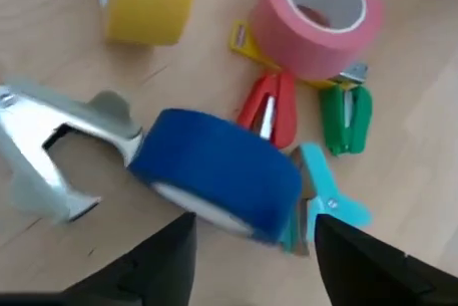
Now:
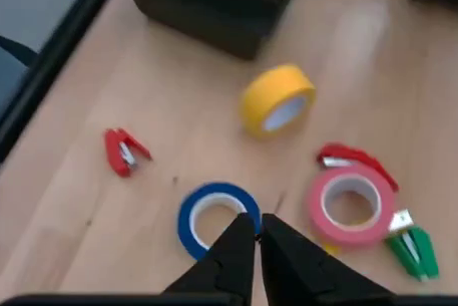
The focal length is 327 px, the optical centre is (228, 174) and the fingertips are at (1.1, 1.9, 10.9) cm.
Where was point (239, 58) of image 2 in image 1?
out of view
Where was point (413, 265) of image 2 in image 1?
[340, 131]
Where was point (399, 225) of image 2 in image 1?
[349, 75]
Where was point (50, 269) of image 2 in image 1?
out of view
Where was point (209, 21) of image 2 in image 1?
out of view
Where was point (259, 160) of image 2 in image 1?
out of view
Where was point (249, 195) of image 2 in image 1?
out of view
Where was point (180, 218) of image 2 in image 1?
out of view
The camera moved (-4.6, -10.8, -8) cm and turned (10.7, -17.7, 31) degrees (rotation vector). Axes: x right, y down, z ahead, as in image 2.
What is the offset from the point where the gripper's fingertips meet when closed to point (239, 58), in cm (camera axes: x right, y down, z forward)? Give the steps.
Match in image 1: out of view, so can't triangulate
Depth ≈ 31.8 cm
Right of the camera = (x - centre x) × depth / focal length = (239 - 228) × 31.8 / 327 = 1.1 cm
Down from the camera = (y - centre y) × depth / focal length = (58 - 174) × 31.8 / 327 = -11.3 cm
From the fingertips = (right, down, depth) - fingertips = (1.1, -11.3, 31.8) - (1.1, 1.9, 10.9) = (0.0, -13.2, 20.9) cm
Between the fingers? no
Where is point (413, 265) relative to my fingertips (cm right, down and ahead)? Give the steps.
Match in image 1: (340, 131)
Lens distortion: small
Corrected for the turn = (340, 131) rotated by (-10.7, 17.7, -31) degrees = (431, 101)
Parallax in y = 101 - 265 = -164 px
Pixels from centre = 101 - 174 = -73 px
Depth = (focal length × move down - pixels from centre × move ahead) / parallax = (327 × (-10.8) - (-73) × (-8)) / (-164) = (-3531.6 - 584) / (-164) = -4115.6 / (-164) = 25.1 cm
Right of the camera ≈ 14.4 cm
Down from the camera ≈ 7.1 cm
From the fingertips = (right, down, depth) - fingertips = (14.4, 7.1, 25.1) - (1.1, 1.9, 10.9) = (13.3, 5.2, 14.2) cm
Between the fingers? no
